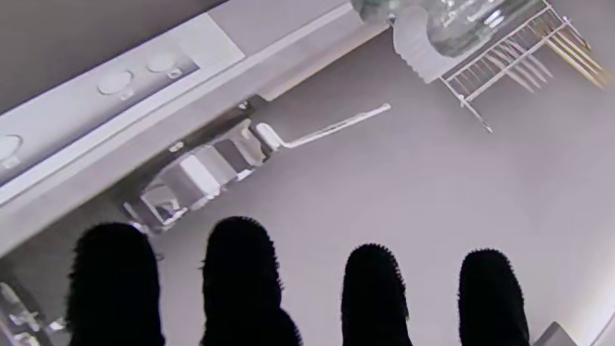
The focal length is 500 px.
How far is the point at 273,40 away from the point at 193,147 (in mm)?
131

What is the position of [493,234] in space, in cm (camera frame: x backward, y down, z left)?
(-45.4, 5.7, -17.6)

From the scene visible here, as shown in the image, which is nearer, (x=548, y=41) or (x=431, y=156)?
(x=431, y=156)

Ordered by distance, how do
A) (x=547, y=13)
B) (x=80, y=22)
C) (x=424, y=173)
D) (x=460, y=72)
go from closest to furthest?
(x=80, y=22)
(x=424, y=173)
(x=460, y=72)
(x=547, y=13)

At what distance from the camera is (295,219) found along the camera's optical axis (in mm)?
432

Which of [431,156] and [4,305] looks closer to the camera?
[4,305]

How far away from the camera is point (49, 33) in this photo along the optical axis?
36.8 centimetres

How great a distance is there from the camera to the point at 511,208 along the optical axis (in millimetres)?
466

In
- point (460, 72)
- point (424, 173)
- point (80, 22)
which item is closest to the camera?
point (80, 22)

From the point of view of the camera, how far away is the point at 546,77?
0.527m

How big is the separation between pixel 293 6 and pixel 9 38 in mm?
251

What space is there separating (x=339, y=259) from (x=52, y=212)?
0.749 feet

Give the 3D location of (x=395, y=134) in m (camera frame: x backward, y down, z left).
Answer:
(-0.473, -0.036, -0.084)

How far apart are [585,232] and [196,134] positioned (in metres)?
0.381

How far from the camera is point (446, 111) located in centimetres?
48.9

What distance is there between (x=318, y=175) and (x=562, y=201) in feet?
0.810

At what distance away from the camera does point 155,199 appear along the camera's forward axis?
1.393 feet

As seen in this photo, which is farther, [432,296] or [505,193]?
[505,193]

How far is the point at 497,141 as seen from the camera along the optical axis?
48.8 centimetres

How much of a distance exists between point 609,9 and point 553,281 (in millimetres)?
352

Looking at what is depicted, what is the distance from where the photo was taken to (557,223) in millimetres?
469

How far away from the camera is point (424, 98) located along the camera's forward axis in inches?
19.32

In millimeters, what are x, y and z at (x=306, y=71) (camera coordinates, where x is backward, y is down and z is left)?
(-484, -95, -1)
